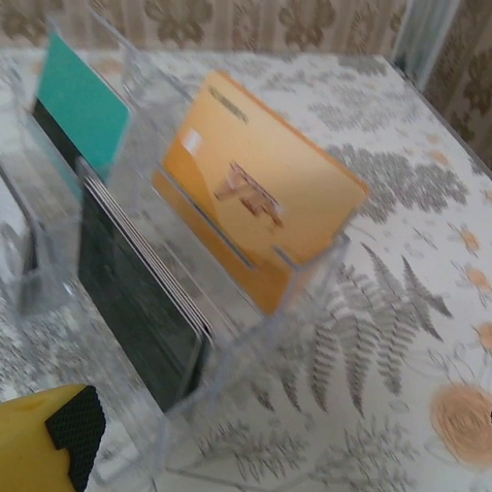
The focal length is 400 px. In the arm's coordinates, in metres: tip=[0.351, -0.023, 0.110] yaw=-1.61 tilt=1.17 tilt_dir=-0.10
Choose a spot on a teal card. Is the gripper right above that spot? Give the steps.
Teal card: pixel (78, 110)
Where the gripper would land: (263, 490)
Error right in the picture ≈ -0.100 m
Error up in the picture ≈ 0.139 m
Picture right, in the arm's axes = (cos(yaw), sin(yaw)) = (cos(-1.61), sin(-1.61)) = (-0.039, -0.999)
Picture up, in the arm's axes = (-sin(yaw), cos(yaw)) = (0.999, -0.039)
Move = error right × picture right + error up × picture up = -0.100 × (-0.039, -0.999) + 0.139 × (0.999, -0.039) = (0.143, 0.094) m
Goal = tip + move = (0.351, -0.023) + (0.143, 0.094) = (0.494, 0.071) m
Length of the move = √(0.143² + 0.094²) = 0.171 m
Lined up (within 0.02 m)? 0.171 ≥ 0.02, so no
